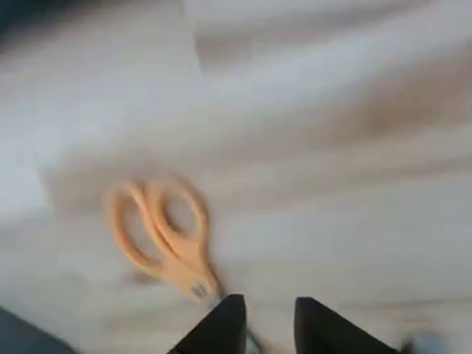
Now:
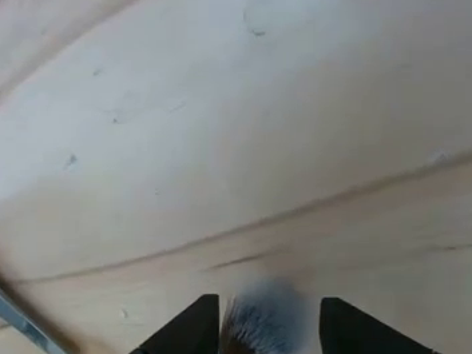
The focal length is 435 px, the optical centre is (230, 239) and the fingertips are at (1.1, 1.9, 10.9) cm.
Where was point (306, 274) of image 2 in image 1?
[450, 334]
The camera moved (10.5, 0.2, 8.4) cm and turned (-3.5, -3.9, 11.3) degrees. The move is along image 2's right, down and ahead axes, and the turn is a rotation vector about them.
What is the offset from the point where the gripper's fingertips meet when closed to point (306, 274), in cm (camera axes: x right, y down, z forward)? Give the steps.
Same point in image 1: (450, 334)
Lens distortion: small
Without the rotation = (450, 334) rotated by (3.5, 3.9, -11.3) degrees = (499, 261)
Shift in x = 499 − 306 = 193 px
Pixels from centre = 499 − 230 = 269 px
Depth = (focal length × move right − pixels from centre × move ahead) / shift = (435 × 10.5 − 269 × 8.4) / 193 = (4567.5 − 2259.6) / 193 = 2307.9 / 193 = 12.0 cm
Right of the camera = (x − centre x) × depth / focal length = (306 − 230) × 12.0 / 435 = 2.1 cm
Down from the camera = (y − centre y) × depth / focal length = (274 − 239) × 12.0 / 435 = 1.0 cm
Offset = (right, down, depth) − fingertips = (2.1, 1.0, 12.0) − (1.1, 1.9, 10.9) = (1.0, -0.9, 1.1) cm
Is that point where the fingertips would close? maybe
